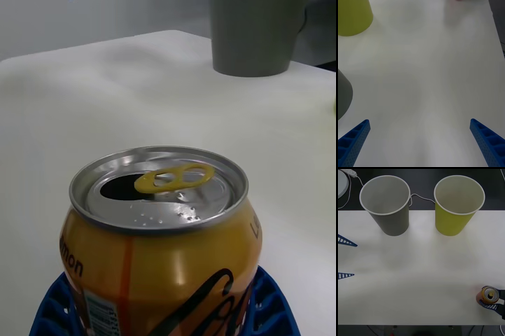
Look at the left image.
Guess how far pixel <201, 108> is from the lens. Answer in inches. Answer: 17.7 in
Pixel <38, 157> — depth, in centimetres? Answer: 35.0 cm
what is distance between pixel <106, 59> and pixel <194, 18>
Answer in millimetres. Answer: 883 mm
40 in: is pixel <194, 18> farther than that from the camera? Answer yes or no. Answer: yes
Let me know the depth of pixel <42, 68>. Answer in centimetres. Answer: 73.1 cm
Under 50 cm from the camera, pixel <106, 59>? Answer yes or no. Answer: no
